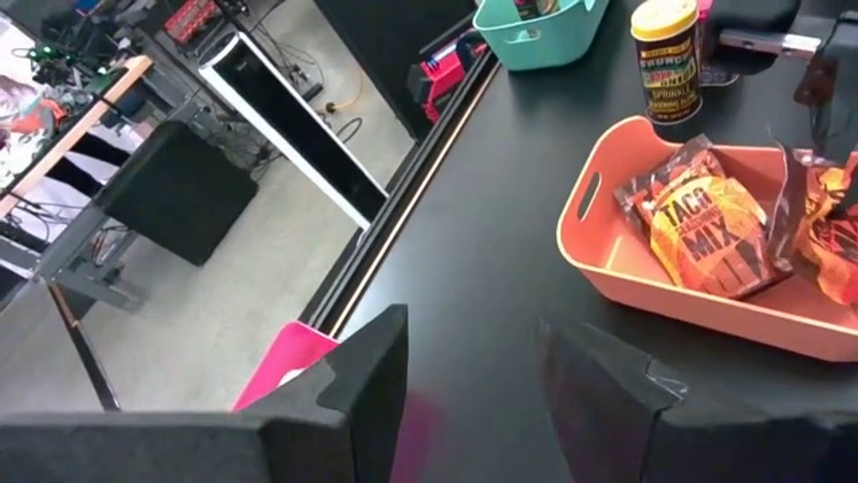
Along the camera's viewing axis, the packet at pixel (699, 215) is 32.4 centimetres out.
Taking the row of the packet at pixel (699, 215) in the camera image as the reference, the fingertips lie below it.
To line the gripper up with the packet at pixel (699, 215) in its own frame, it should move 18.9 centimetres to the right and 3.4 centimetres down.
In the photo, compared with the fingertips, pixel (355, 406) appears lower.
